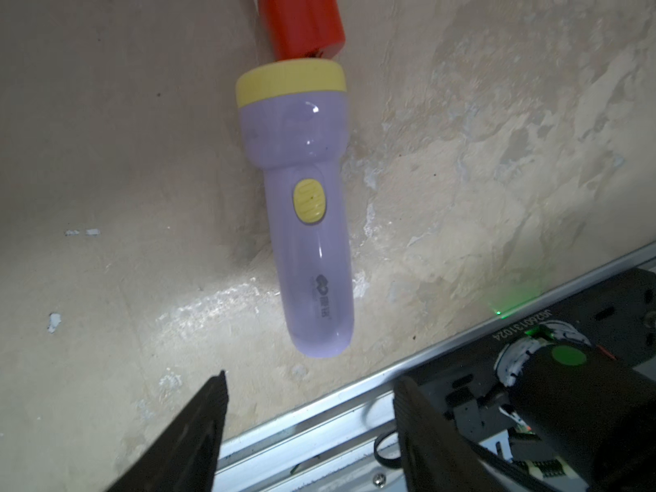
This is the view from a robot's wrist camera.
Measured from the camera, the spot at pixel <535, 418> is 168 millimetres away.
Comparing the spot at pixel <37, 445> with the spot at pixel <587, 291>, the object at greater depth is the spot at pixel <587, 291>.
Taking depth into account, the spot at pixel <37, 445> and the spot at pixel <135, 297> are 101 millimetres apart.
